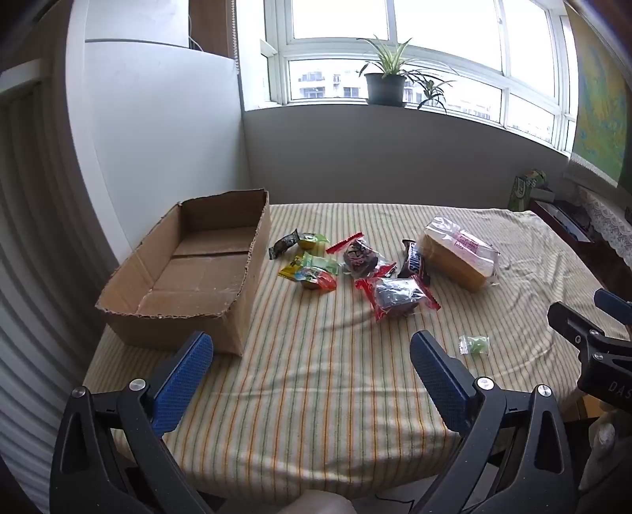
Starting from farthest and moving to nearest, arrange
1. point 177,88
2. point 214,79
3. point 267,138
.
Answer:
point 267,138 > point 214,79 > point 177,88

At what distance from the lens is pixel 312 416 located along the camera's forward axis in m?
0.160

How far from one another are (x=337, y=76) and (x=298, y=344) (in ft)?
5.202

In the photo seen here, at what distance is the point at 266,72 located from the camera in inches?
42.20

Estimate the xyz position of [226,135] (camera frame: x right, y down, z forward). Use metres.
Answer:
(-0.245, -0.369, 0.612)

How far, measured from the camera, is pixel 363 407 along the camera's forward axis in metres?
0.162

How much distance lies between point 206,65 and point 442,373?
0.714 meters

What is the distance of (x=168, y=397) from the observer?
0.062 m

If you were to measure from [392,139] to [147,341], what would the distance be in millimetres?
848

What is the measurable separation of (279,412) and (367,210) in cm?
35.8

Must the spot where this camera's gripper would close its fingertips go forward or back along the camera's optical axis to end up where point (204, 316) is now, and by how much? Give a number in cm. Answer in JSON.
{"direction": "forward", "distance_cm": 3.5}

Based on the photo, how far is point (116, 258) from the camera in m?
0.258

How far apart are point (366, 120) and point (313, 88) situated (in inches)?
33.90

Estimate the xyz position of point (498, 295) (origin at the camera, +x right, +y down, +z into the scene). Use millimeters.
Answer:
(236, 43, 238)

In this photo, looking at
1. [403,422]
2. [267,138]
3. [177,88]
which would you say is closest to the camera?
[403,422]

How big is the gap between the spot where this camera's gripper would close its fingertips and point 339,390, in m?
0.086

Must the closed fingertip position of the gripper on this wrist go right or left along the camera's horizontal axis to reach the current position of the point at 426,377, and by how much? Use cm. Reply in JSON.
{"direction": "right", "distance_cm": 4.8}

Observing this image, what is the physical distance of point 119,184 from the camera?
260 mm

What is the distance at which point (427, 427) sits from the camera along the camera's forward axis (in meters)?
0.139

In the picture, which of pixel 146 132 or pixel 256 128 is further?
pixel 256 128

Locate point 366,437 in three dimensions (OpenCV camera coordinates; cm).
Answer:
(4.1, 12.9, 14.2)

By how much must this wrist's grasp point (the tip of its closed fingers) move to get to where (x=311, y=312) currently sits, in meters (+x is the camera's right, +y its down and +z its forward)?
(0.000, 0.017, 0.115)

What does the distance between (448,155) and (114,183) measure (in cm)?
95.9

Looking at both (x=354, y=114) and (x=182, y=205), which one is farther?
(x=354, y=114)

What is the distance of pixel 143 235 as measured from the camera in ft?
1.077

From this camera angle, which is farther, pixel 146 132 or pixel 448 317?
pixel 146 132

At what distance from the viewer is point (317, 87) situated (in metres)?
1.248
